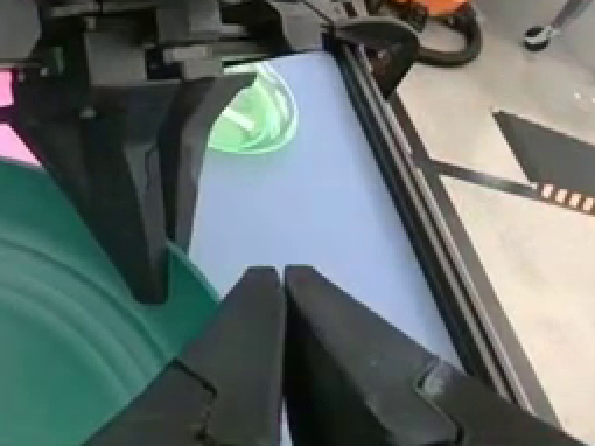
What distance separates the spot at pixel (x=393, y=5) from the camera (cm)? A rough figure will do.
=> I'd say 292 centimetres.
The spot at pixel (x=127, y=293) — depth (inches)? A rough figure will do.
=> 10 inches, roughly.
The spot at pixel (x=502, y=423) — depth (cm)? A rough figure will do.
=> Its depth is about 7 centimetres.
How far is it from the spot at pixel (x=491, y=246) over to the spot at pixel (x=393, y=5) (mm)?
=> About 1155 millimetres.
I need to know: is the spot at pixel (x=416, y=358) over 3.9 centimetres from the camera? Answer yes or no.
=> Yes.
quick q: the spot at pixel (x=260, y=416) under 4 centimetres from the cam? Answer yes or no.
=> No.
